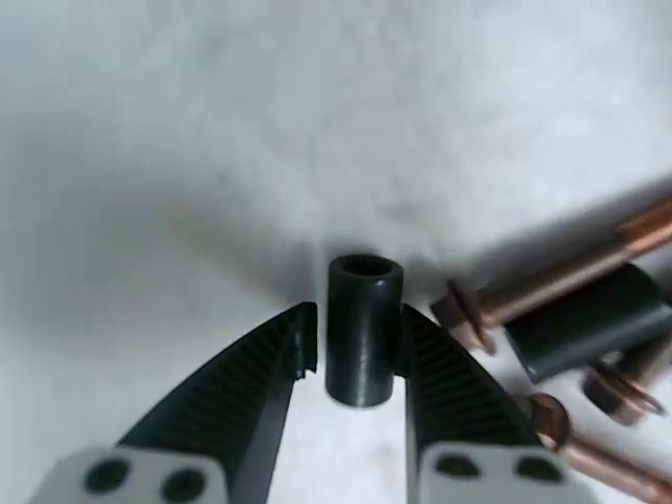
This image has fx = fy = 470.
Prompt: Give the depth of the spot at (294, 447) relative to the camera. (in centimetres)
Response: about 14.8 centimetres

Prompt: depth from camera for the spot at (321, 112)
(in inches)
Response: about 4.3 inches

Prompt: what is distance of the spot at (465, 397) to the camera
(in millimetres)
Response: about 95 millimetres

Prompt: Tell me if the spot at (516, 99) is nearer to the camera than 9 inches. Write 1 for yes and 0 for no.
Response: 1

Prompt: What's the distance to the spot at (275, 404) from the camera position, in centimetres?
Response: about 10.3 centimetres

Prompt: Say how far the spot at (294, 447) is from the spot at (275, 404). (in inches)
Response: about 2.1 inches

